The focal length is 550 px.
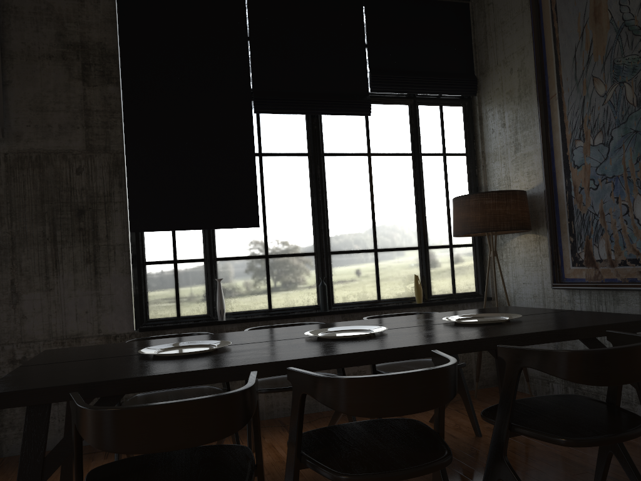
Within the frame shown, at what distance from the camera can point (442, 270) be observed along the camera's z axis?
6.18m

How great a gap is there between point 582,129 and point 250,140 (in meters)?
3.04

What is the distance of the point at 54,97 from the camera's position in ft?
16.4

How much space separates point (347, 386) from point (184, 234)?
3577 mm

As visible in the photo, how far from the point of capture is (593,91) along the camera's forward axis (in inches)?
183

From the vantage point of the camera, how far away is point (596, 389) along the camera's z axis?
192 inches

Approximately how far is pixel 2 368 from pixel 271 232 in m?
2.69

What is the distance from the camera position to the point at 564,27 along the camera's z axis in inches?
193

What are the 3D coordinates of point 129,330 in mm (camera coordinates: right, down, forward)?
(-1750, 660, 5093)

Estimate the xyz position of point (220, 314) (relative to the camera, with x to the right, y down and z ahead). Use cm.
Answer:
(-96, 54, 531)

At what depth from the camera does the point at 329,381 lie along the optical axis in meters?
2.21

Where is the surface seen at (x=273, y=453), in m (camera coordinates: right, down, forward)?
(-0.37, 1.54, 4.38)

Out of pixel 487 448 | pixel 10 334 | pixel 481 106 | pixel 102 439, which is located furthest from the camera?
pixel 481 106

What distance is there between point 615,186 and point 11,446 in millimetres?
5505

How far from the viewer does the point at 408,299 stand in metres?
6.03

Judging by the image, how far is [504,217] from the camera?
5.18 meters

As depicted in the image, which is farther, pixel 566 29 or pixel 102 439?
pixel 566 29

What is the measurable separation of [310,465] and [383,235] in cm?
382

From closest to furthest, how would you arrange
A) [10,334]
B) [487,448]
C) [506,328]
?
[506,328], [487,448], [10,334]

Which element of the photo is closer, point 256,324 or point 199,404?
point 199,404

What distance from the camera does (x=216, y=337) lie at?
3827 mm

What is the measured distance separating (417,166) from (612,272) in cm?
234
